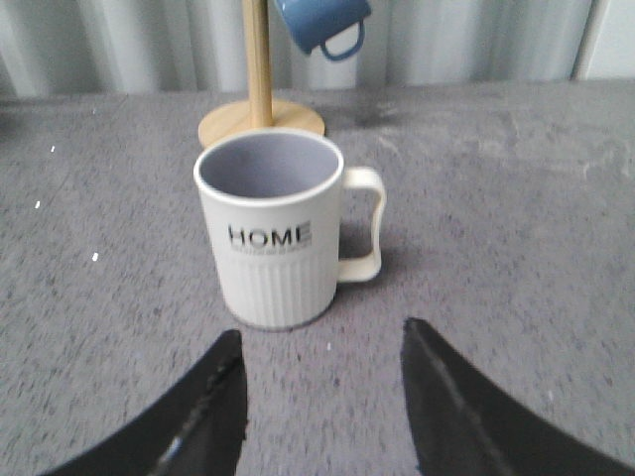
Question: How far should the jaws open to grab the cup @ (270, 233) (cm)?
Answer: 10.1

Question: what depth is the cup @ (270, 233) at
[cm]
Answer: 24.6

